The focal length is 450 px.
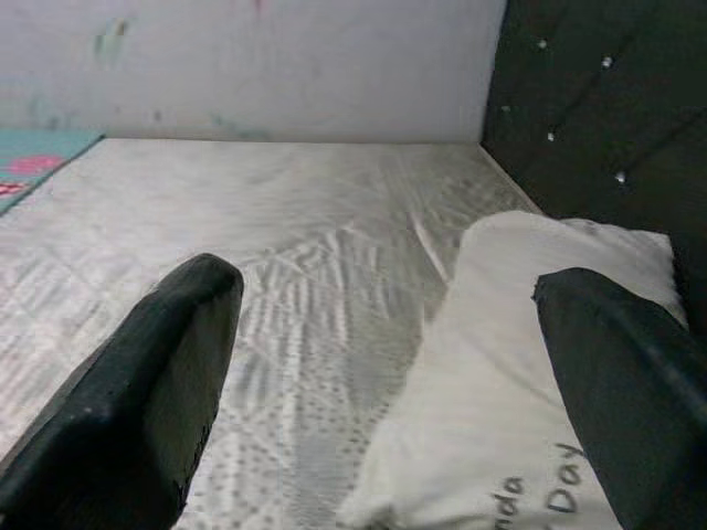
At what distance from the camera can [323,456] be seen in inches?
20.42

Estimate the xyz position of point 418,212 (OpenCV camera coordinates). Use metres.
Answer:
(0.144, -0.106, 1.031)

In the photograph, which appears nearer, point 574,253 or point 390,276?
point 574,253

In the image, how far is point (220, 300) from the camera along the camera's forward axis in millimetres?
85

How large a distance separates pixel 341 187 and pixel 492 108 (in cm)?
53.0

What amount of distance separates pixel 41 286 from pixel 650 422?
886 mm

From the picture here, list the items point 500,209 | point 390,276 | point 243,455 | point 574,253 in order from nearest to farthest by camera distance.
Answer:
1. point 243,455
2. point 574,253
3. point 390,276
4. point 500,209

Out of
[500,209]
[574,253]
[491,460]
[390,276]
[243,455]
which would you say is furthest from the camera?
[500,209]

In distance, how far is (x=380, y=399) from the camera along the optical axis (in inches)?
23.25

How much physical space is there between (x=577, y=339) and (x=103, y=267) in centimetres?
86.6

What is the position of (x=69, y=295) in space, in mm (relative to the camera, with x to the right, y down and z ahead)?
(-464, 59, 735)

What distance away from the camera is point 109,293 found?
29.33 inches

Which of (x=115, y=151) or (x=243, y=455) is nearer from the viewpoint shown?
(x=243, y=455)

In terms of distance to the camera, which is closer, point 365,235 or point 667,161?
point 667,161

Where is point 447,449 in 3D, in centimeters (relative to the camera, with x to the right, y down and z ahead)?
(8.6, 17.7, 42.0)

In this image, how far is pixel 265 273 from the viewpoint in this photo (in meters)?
0.814

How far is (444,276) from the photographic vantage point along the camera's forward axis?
0.830m

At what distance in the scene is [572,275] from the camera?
97 millimetres

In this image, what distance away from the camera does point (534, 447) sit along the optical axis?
15.68 inches

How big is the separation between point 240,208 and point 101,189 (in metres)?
0.343

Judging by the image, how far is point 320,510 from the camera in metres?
0.468

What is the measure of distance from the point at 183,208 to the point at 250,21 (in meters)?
0.582

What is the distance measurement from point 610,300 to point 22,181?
1.291 m
